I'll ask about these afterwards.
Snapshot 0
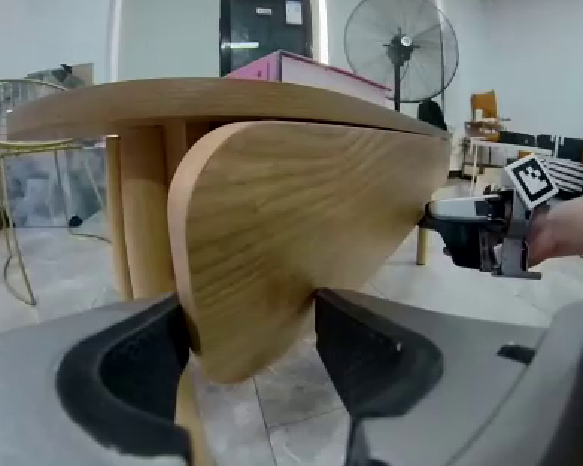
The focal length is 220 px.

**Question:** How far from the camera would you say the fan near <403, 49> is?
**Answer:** 111.4 centimeters

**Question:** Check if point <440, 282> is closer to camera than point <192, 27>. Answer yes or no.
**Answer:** yes

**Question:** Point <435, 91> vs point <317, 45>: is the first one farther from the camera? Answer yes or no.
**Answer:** no

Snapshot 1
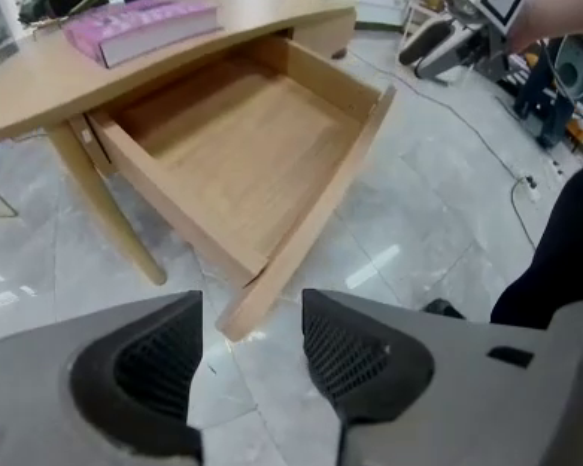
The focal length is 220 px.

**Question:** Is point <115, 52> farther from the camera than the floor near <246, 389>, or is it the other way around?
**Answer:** the floor near <246, 389>

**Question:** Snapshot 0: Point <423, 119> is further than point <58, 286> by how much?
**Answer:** 167.7 centimeters

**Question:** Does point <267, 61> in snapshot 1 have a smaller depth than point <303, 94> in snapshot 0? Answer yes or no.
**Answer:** no

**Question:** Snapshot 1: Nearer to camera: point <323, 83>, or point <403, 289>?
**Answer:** point <323, 83>

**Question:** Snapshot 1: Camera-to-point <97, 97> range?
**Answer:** 12.5 centimeters

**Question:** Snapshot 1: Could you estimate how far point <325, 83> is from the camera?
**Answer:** 33.4 centimeters

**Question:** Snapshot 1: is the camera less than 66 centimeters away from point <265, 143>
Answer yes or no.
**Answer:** yes

